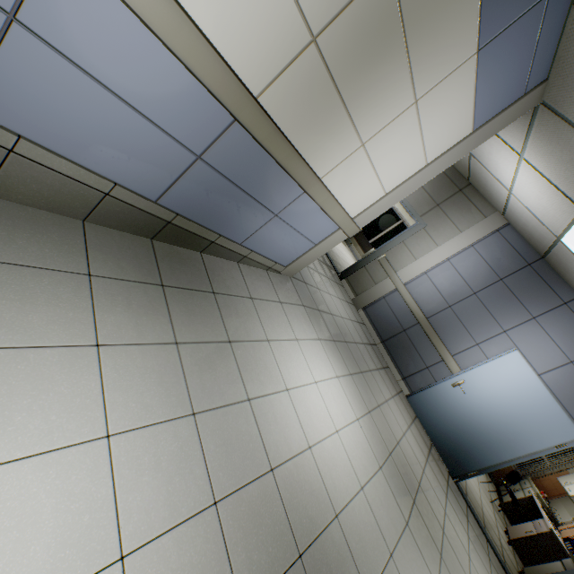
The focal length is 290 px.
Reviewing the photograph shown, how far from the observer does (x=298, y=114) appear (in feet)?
6.66

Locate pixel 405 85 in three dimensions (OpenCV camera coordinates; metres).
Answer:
(0.90, -1.53, 2.18)

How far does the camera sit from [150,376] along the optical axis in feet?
5.81

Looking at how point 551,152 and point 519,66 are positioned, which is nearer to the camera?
point 519,66

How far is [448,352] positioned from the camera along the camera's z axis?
5434 mm

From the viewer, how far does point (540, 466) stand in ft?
26.8

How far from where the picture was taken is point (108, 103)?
155 centimetres

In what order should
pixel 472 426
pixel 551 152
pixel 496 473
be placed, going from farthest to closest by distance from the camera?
pixel 496 473 > pixel 472 426 > pixel 551 152

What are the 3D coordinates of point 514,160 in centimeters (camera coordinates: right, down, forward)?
(315, -175, 398)

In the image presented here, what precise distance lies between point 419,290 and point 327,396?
12.7 ft

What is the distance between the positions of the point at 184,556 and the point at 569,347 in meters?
6.04

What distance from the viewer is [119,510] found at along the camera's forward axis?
4.30ft

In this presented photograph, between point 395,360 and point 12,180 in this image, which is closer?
point 12,180

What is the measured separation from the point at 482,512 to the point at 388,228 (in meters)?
9.22

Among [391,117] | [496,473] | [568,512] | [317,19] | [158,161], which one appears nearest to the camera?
[317,19]

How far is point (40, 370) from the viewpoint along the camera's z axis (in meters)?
1.39

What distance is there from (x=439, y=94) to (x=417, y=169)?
84 centimetres

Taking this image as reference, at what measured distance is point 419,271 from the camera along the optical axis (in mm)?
5996

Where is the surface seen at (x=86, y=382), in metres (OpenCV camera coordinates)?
(-1.05, 0.50, 1.50)

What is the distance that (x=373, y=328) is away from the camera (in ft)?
20.6

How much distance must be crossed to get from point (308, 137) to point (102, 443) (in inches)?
92.8

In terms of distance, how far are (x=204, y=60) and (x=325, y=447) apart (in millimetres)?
2932

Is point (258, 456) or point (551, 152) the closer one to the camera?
point (258, 456)
